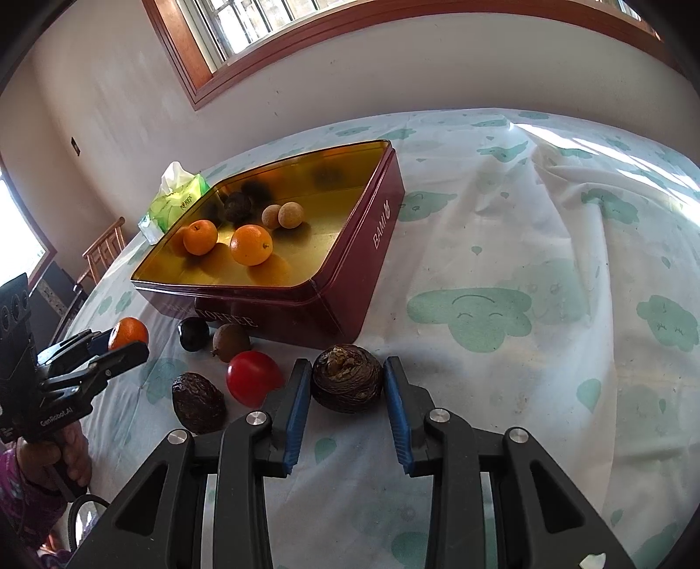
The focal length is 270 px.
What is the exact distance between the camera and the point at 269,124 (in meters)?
0.67

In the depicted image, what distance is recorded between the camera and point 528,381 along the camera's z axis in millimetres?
99

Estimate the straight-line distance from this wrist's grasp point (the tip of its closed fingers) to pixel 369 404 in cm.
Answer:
2.2

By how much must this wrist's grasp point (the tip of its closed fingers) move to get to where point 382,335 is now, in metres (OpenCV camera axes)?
(0.017, -0.017, 0.013)

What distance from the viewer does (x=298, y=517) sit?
0.09 meters

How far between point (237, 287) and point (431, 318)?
0.335ft

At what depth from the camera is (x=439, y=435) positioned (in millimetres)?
72

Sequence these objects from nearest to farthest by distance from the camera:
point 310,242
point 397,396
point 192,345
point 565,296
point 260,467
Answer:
point 260,467 < point 397,396 < point 565,296 < point 192,345 < point 310,242

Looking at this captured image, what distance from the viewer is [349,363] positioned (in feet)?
0.38

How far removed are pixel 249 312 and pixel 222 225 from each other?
0.23 metres

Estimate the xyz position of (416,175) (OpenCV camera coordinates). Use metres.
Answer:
(0.068, -0.122, 0.244)

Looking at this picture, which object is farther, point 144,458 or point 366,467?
point 144,458

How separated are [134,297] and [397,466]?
38.9cm

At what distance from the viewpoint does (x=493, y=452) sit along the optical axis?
0.207 ft

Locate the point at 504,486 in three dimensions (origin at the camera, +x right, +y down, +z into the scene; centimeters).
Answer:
(4.5, 5.4, 5.4)

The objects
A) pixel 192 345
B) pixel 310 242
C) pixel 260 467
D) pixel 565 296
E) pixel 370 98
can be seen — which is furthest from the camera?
pixel 370 98

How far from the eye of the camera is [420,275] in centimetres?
16.0

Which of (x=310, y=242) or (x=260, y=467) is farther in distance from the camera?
(x=310, y=242)

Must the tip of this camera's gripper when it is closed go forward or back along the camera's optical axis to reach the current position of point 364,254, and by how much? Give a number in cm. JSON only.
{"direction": "forward", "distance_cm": 1.9}

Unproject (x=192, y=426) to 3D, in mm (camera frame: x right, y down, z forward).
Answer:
(-89, 73, 122)

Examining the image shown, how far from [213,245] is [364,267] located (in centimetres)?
20.8

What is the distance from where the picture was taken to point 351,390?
0.357 ft

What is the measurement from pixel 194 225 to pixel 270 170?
0.10 m

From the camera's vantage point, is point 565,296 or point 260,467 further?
point 565,296

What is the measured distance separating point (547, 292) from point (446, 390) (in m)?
0.08

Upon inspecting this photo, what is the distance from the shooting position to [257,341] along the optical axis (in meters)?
0.17

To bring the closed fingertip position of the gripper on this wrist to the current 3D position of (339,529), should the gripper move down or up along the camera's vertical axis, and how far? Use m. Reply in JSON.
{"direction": "down", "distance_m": 0.063}
